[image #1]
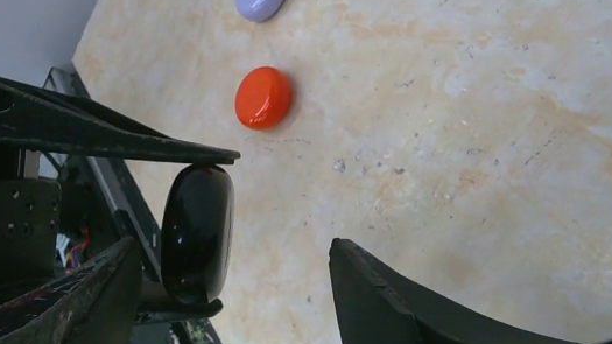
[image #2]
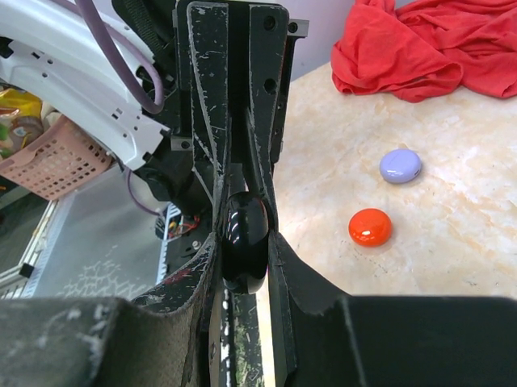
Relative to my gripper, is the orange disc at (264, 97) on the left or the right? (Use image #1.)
right
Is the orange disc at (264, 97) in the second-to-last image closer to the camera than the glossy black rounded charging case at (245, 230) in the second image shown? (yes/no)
no
